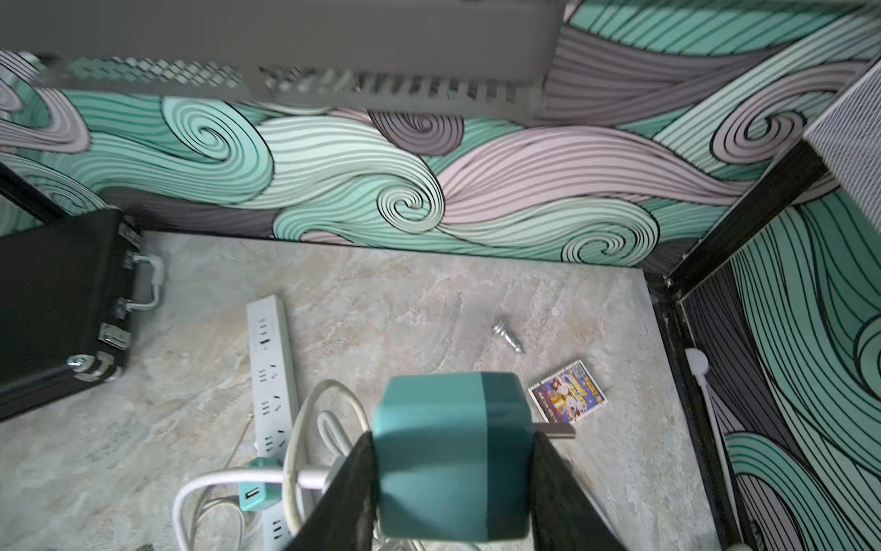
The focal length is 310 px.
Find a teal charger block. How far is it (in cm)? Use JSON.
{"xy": [451, 423], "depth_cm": 8.2}
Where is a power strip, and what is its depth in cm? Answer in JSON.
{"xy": [273, 385], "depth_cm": 40.6}
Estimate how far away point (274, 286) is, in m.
0.520
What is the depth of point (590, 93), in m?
0.352
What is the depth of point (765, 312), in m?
0.385
